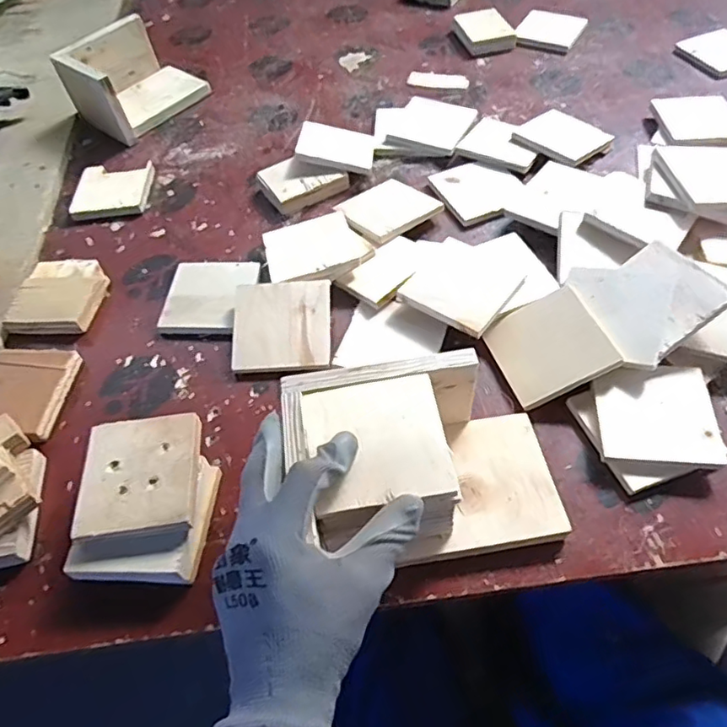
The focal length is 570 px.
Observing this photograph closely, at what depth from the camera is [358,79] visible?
82.1 centimetres

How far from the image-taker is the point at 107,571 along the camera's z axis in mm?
405

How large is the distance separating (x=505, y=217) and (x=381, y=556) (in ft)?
1.39

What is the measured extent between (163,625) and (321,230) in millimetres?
397

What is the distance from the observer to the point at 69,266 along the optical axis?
1.980 ft

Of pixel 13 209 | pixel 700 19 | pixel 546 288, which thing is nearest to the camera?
pixel 546 288

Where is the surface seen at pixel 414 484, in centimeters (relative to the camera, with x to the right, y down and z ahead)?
(3.2, 7.7, 36.3)

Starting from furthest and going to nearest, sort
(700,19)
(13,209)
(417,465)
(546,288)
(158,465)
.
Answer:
(700,19) > (13,209) > (546,288) > (158,465) > (417,465)

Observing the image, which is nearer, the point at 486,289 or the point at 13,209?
the point at 486,289

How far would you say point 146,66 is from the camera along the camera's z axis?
82.7cm

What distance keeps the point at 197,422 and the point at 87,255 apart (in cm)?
31.3

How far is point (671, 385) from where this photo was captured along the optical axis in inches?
18.63

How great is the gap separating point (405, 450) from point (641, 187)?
0.41 metres

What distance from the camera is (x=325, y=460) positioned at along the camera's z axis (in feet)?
1.15

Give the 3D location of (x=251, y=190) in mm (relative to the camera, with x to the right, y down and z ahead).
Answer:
(-135, -209, 691)

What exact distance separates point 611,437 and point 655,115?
18.95 inches

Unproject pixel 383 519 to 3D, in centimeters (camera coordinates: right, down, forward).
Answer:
(1.2, 9.3, 34.4)

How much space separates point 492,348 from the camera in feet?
1.70

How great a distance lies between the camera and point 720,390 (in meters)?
0.49

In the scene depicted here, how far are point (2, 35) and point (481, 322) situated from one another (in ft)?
3.31

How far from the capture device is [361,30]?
90.8cm

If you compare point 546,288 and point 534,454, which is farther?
point 546,288

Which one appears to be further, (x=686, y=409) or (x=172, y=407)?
(x=172, y=407)
